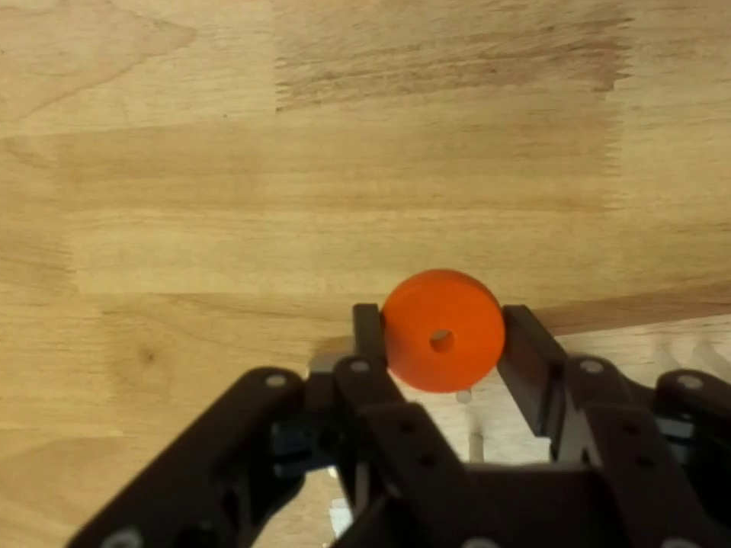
How far from the camera would you say the spot at pixel x=40, y=283 is? Tell me briefly.

About 27.6 centimeters from the camera.

Please tell me whether the spot at pixel x=414, y=283 or the spot at pixel x=317, y=44 is farther from the camera. Tell me briefly.

That's the spot at pixel x=317, y=44.

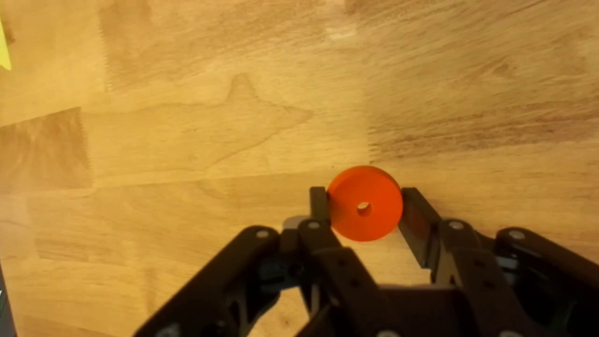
How far from the camera would you say the wooden bench at x=186, y=140 is? Tell me briefly.

About 26.7 centimeters from the camera.

Please tell me whether the spot at pixel x=425, y=15 or the spot at pixel x=503, y=236 is farther from the camera. Tell me briefly.

That's the spot at pixel x=425, y=15.

